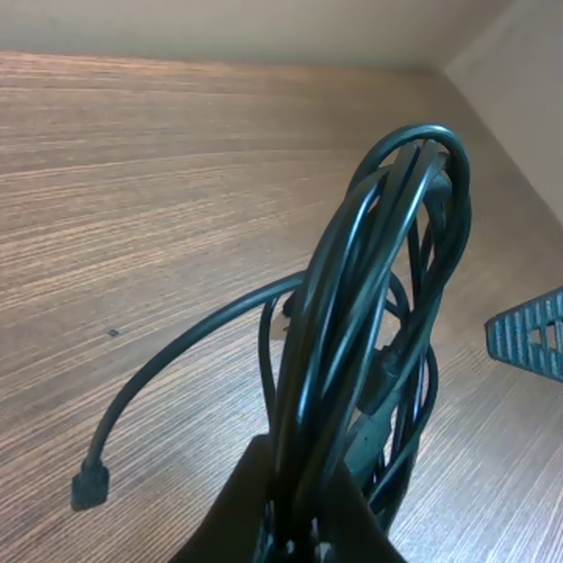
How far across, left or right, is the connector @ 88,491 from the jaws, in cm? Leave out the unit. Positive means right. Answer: -9.3
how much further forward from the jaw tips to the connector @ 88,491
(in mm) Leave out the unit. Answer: 91
